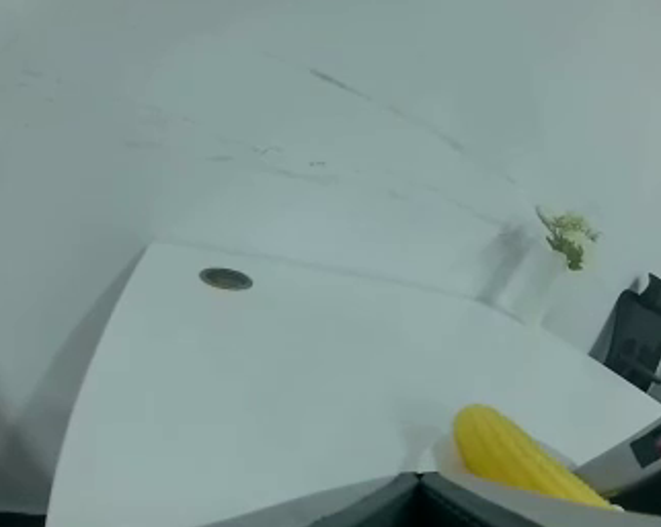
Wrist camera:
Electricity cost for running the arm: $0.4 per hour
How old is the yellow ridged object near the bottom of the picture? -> Can't tell from the photo
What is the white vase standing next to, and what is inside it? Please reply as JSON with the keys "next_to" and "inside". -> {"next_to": "wall", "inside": "green sprig with pale flowers"}
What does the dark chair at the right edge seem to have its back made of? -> Black mesh, it seems
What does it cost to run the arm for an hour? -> Running the arm costs $0.4 per hour.
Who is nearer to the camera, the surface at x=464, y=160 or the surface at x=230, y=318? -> surface at x=230, y=318
